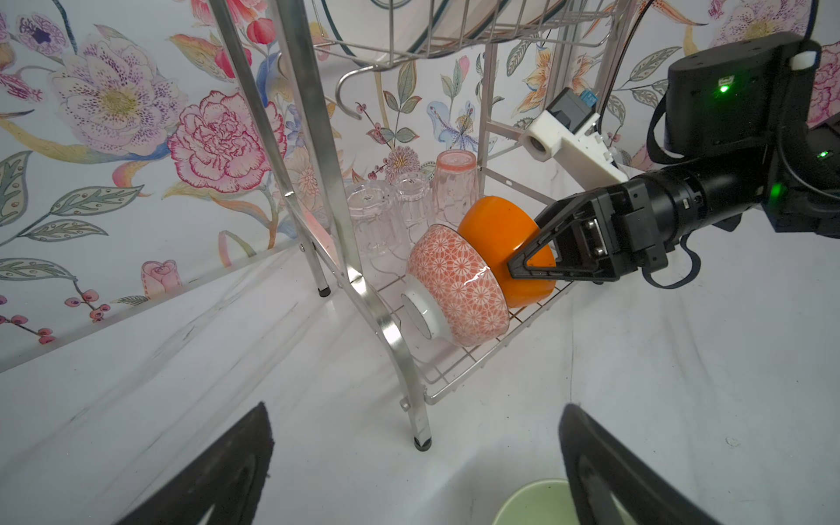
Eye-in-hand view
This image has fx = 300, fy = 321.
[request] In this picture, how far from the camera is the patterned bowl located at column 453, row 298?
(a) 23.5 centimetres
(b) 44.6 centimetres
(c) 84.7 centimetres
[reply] (a)
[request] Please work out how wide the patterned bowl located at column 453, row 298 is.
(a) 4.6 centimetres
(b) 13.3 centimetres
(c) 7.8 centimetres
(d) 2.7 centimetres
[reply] (c)
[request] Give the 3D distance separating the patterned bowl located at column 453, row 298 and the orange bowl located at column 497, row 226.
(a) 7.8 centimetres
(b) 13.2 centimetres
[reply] (a)
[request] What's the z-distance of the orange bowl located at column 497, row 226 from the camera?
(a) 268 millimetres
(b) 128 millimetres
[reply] (a)
